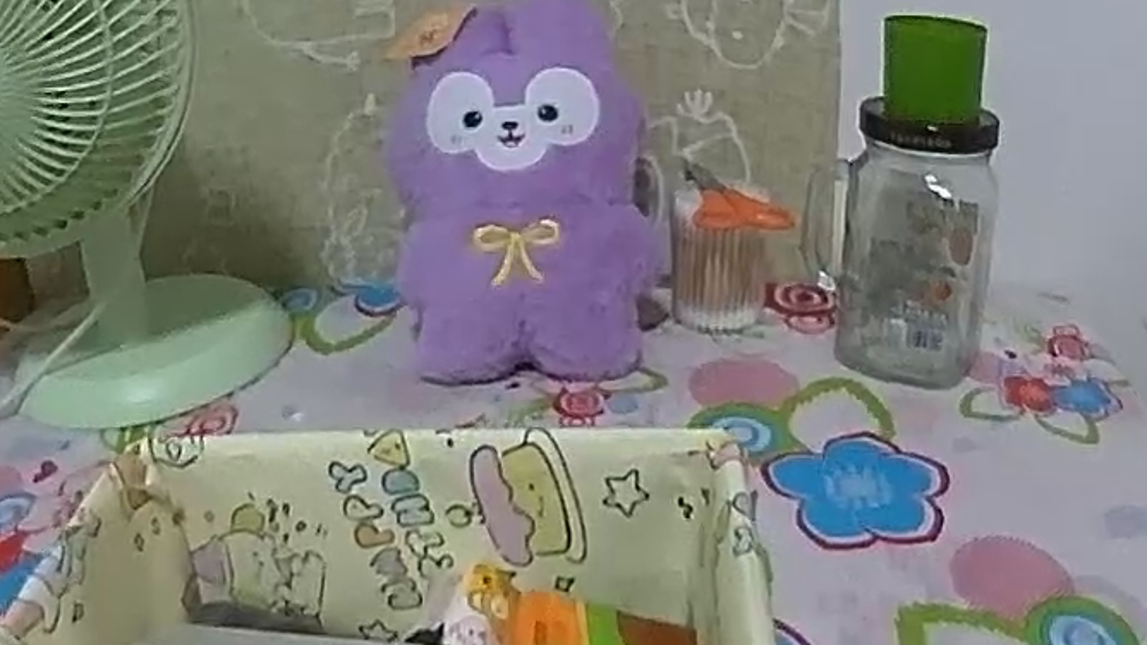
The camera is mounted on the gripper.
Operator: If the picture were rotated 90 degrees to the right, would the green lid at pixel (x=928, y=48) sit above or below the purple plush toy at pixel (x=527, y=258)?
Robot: below
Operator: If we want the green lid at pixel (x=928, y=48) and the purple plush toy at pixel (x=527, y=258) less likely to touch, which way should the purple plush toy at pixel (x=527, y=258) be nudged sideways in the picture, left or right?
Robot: left
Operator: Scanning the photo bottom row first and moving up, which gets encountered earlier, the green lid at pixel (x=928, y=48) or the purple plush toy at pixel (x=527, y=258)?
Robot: the purple plush toy
